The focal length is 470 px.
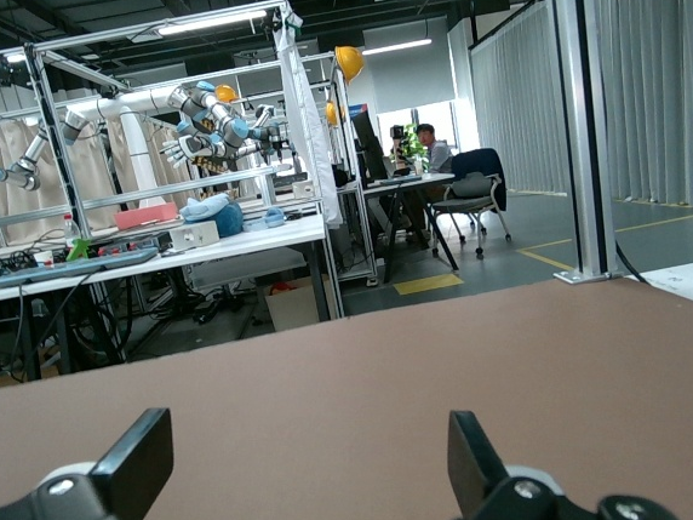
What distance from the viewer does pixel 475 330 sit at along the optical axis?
0.51m

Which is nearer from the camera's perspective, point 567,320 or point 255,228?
point 567,320

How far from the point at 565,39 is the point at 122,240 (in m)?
2.02

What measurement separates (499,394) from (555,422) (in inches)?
2.18

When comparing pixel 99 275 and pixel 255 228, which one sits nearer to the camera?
pixel 99 275

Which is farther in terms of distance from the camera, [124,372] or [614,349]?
[124,372]

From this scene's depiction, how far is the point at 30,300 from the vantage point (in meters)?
1.83

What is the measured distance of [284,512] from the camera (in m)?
0.30

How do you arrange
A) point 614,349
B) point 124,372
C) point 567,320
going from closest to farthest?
point 614,349, point 567,320, point 124,372

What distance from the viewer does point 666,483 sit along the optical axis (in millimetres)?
268

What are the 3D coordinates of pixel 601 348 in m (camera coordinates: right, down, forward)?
(0.232, 0.081, 0.429)

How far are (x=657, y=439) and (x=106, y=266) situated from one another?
1.75 meters

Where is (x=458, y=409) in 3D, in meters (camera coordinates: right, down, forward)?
(0.090, 0.119, 0.377)

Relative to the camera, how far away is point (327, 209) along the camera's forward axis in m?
2.31

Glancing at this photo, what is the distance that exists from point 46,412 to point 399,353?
39.2cm

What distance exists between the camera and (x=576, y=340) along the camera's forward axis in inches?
17.78

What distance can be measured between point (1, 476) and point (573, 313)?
22.28 inches

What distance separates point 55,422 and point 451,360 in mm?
413

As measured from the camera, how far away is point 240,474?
344 mm

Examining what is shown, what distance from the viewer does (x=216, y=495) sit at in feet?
1.07

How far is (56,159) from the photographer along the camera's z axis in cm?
218.4

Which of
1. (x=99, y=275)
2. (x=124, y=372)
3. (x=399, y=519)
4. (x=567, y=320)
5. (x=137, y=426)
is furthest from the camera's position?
(x=99, y=275)

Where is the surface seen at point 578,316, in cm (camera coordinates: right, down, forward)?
(24.5, 6.0, 49.7)
